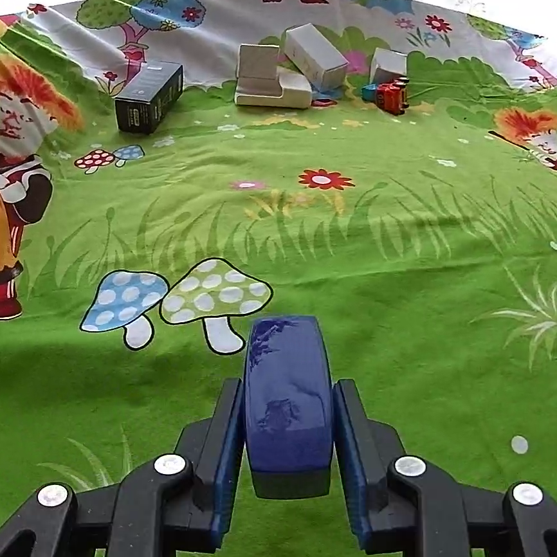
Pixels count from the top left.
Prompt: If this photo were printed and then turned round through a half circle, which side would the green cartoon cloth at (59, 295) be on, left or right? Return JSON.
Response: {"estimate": "right"}

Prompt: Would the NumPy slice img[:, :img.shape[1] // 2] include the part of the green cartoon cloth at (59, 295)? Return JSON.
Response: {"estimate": "yes"}

